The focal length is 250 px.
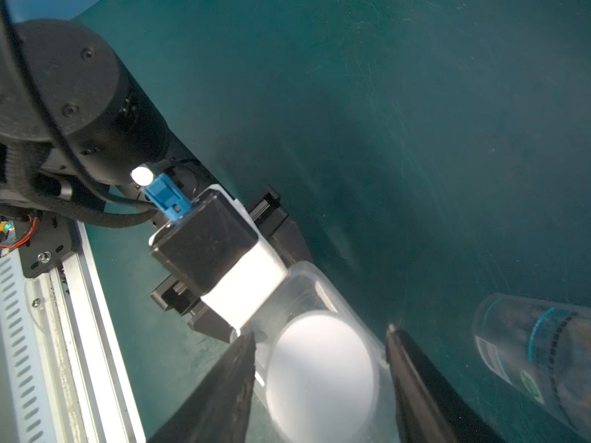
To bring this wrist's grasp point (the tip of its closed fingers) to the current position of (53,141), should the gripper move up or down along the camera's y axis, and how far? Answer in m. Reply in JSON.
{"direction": "up", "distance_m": 0.083}

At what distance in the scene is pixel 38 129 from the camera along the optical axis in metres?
0.131

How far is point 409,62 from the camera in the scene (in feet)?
0.952

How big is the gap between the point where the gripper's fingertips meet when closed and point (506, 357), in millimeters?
160

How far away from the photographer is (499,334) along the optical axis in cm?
17.5

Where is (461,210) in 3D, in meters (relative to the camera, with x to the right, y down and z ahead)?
(0.175, -0.011, 0.246)

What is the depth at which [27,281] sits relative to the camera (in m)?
0.342

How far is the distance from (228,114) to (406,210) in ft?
0.833

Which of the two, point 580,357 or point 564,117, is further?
point 564,117

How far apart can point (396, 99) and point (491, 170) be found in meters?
0.130

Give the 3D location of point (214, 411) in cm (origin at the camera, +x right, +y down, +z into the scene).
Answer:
(-2.0, 4.3, 6.5)

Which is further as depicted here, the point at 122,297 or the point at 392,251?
the point at 122,297

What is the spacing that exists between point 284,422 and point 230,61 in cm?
39.0

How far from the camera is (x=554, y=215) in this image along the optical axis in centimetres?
22.5

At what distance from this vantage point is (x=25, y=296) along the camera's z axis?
337mm

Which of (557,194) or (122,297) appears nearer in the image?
(557,194)

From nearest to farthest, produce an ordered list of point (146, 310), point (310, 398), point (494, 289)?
point (310, 398) → point (494, 289) → point (146, 310)

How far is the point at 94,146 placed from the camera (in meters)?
0.144

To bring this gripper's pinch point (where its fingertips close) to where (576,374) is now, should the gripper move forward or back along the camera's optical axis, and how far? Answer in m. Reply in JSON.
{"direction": "forward", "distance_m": 0.019}

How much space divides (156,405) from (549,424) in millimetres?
364

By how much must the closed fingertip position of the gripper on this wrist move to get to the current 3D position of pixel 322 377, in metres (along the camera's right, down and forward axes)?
(0.002, 0.012, 0.003)

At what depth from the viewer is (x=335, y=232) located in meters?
0.272

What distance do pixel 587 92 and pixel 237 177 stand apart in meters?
0.404

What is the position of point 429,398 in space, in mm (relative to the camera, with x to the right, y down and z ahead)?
(36, 44, 66)

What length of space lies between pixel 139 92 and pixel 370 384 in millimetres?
191

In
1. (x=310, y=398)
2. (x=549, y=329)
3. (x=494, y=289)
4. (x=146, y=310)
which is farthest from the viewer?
(x=146, y=310)

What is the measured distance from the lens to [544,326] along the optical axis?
13.8 centimetres
